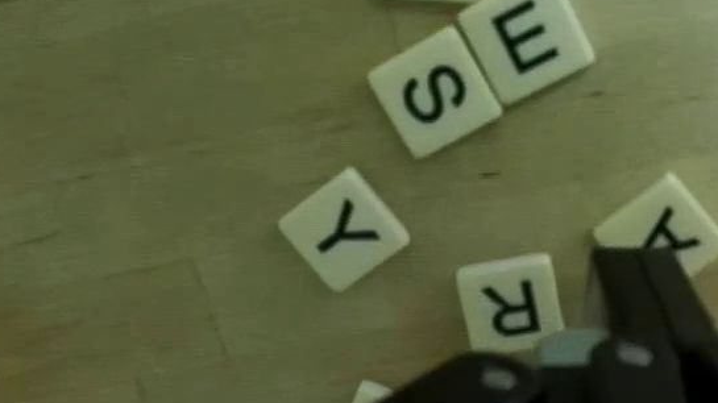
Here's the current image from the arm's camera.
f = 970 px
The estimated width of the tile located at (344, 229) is 2 centimeters.
